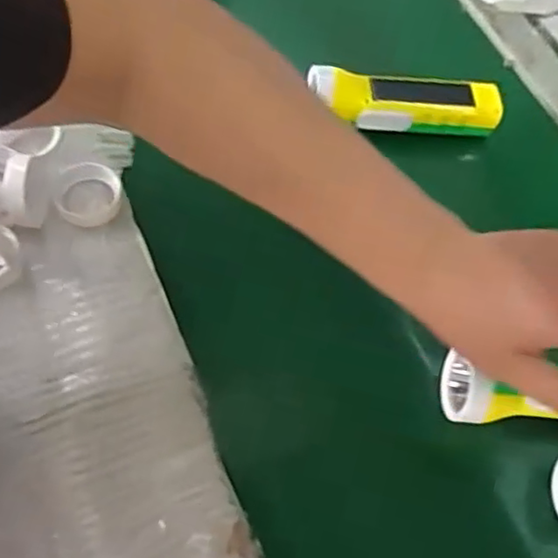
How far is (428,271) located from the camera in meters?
0.327

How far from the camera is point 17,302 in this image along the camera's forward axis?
433 mm

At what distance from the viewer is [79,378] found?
402 mm

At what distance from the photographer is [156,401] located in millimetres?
401

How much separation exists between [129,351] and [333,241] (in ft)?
0.580

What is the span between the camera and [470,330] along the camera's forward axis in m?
0.334

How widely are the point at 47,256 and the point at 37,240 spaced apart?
0.016m

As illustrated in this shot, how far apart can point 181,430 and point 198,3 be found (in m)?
0.249

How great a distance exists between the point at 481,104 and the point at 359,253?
0.958 ft

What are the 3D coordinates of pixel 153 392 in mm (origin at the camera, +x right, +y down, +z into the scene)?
(-89, 80, 405)

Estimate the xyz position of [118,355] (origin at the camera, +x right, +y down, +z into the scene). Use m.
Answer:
(-0.116, 0.056, 0.418)

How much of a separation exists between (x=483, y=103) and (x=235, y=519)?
413mm

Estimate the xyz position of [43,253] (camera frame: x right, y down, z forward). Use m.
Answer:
(-0.182, -0.018, 0.454)

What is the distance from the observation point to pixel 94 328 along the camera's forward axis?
426 millimetres

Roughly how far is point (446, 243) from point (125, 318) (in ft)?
0.765

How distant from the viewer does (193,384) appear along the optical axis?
0.421 meters

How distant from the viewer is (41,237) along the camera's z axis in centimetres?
46.1

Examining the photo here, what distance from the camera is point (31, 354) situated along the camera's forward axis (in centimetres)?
41.0
